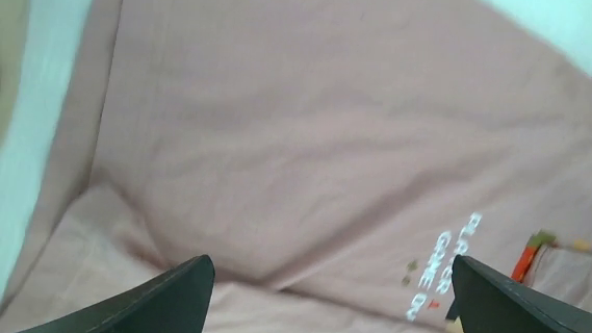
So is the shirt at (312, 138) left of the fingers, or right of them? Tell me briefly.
left
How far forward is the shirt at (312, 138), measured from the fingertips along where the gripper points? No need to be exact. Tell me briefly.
150 millimeters from the fingertips.
